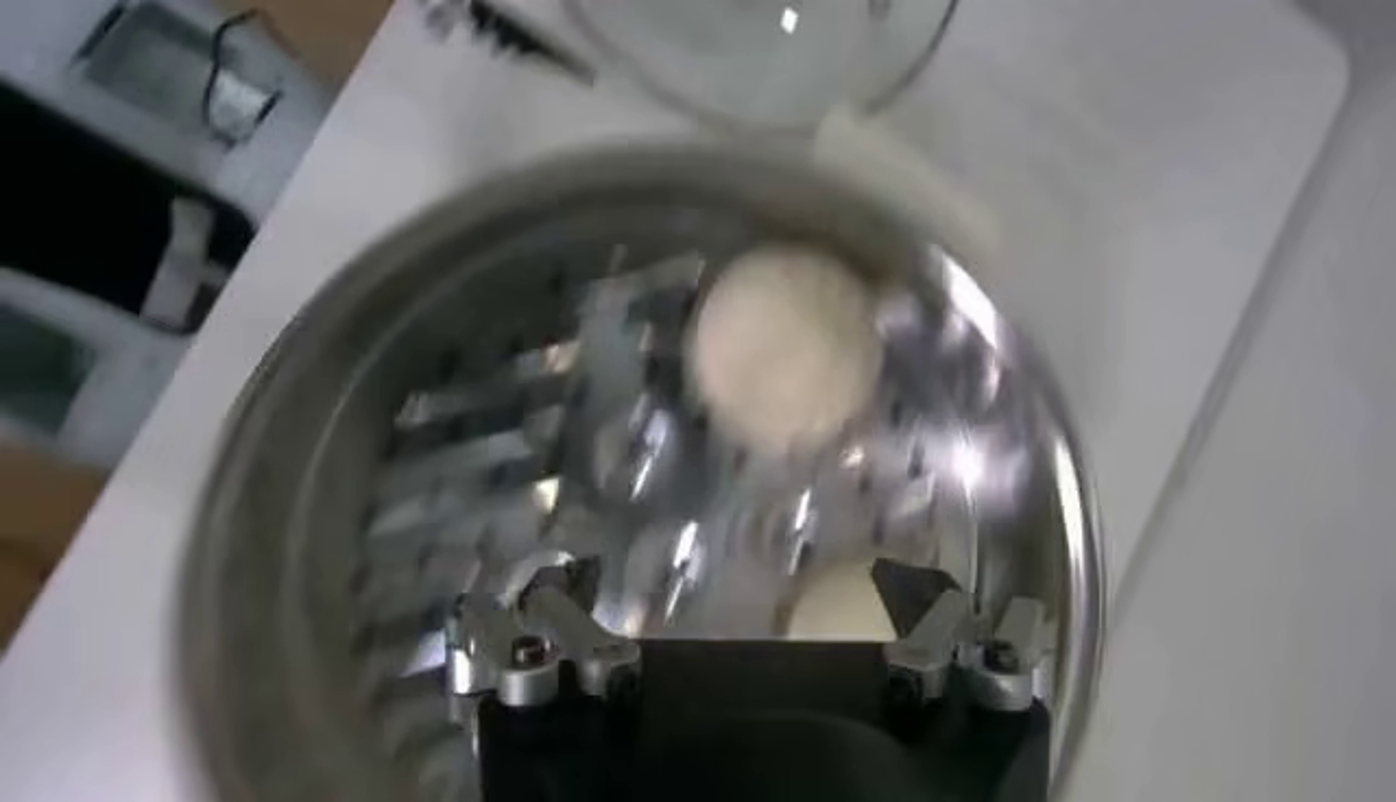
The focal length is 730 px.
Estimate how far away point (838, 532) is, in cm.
31.4
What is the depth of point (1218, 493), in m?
0.53
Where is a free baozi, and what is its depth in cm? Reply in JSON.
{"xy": [781, 338], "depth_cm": 26.6}
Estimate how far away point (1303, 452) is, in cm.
53.9
